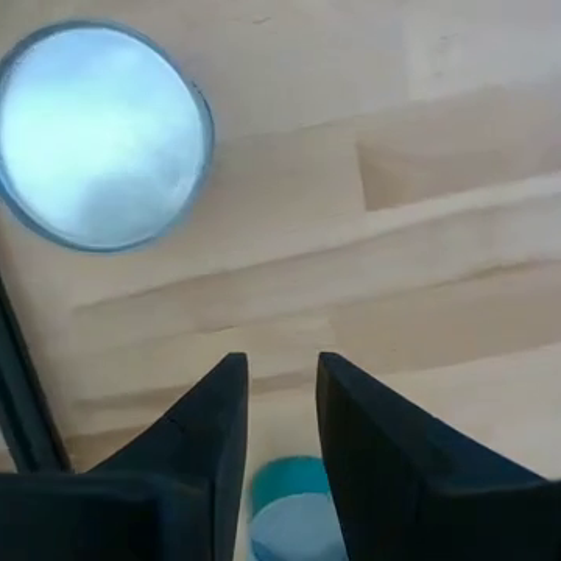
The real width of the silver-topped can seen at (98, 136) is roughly 6.8cm.
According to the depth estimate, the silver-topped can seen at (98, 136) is 15.0cm from the camera.
